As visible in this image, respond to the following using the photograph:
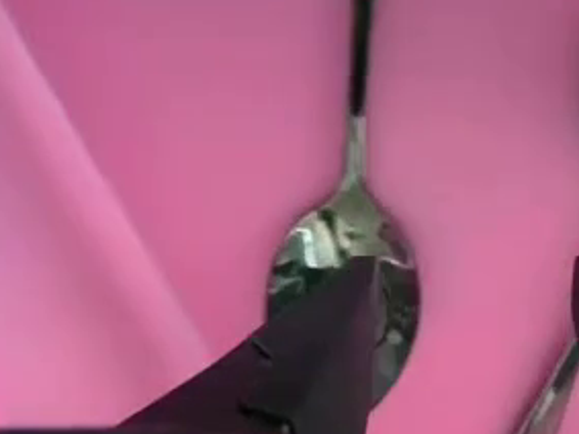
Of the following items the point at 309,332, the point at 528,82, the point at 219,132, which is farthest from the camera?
the point at 219,132

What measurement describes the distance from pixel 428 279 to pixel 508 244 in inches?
0.87

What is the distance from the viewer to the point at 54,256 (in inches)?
7.34

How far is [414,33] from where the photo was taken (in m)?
0.144

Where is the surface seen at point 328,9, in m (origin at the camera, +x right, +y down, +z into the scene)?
(0.009, -0.046, 0.146)

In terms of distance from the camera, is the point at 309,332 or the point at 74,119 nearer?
the point at 309,332

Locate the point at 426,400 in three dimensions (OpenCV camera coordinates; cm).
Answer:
(3.8, 5.0, 18.2)

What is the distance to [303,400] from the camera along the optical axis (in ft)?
0.209

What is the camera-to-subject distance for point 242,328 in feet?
0.608

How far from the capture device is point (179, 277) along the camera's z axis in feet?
0.603

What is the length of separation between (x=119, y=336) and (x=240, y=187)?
0.182ft

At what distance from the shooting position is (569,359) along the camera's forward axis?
166mm

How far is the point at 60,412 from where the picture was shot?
0.676ft

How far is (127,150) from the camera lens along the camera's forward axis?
0.564ft

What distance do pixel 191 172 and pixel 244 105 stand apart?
2.3 centimetres

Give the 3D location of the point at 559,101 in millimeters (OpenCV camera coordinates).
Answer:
(60, -26, 141)

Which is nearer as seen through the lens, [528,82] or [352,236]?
[528,82]

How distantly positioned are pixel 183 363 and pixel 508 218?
0.097m

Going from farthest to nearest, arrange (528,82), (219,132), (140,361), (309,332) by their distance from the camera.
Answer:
(140,361) > (219,132) > (528,82) > (309,332)

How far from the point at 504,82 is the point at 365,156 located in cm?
3.6

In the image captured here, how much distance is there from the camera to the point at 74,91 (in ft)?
0.554

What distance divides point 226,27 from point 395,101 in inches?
1.63

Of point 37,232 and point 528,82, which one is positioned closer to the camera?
point 528,82
